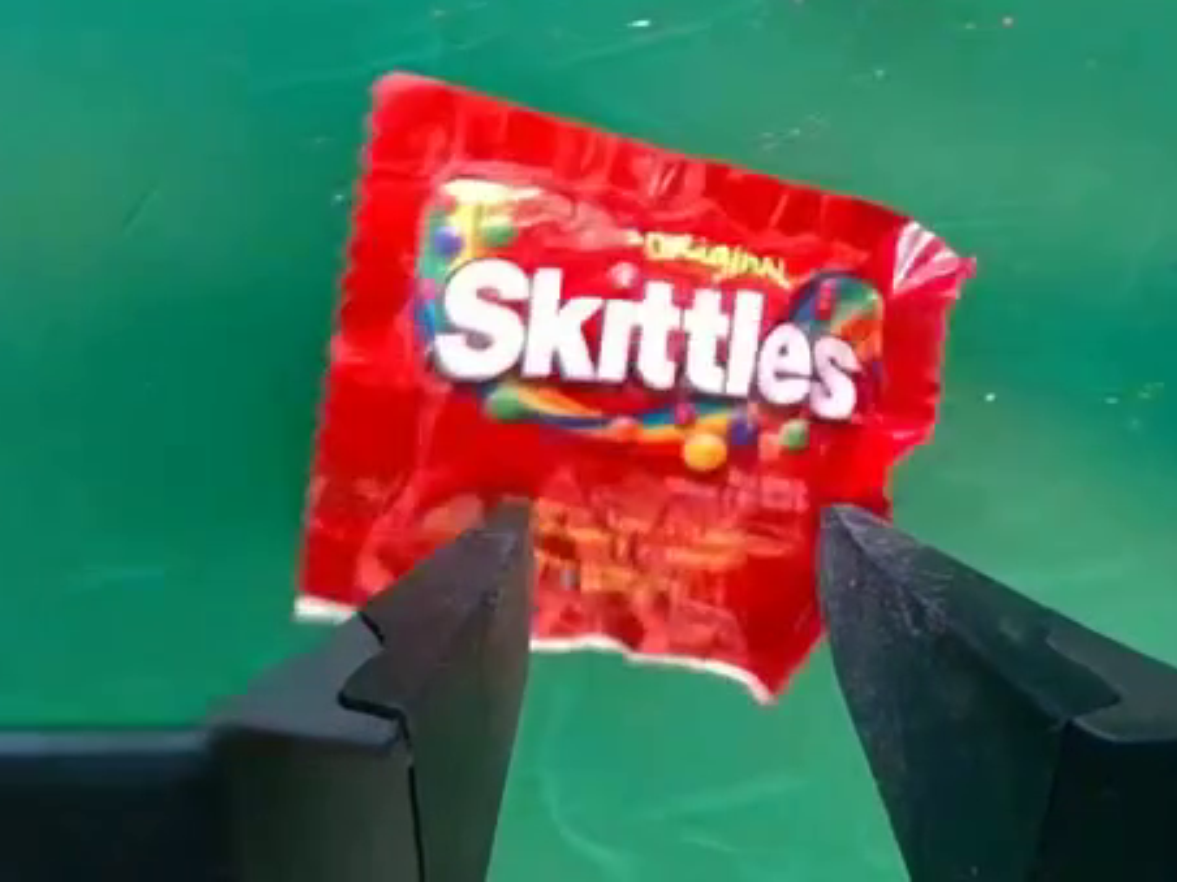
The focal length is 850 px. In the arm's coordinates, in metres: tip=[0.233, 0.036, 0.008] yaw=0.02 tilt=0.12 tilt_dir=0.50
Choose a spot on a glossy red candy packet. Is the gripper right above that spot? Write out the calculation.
Glossy red candy packet: pixel (636, 352)
Where the gripper would land: (691, 533)
Offset right in the picture: about -0.008 m
Offset up in the picture: about 0.024 m
Picture right, in the arm's axes = (cos(yaw), sin(yaw)) = (cos(0.02), sin(0.02)) = (1.000, 0.020)
Picture up, in the arm's axes = (-sin(yaw), cos(yaw)) = (-0.020, 1.000)
Move = offset right * picture right + offset up * picture up = -0.008 * (1.000, 0.020) + 0.024 * (-0.020, 1.000) = (-0.008, 0.024) m
Goal = tip + move = (0.233, 0.036) + (-0.008, 0.024) = (0.225, 0.060) m
Length of the move = sqrt((-0.008)^2 + 0.024^2) = 0.025 m
Lined up (within 0.02 m)? 0.025 >= 0.02, so no
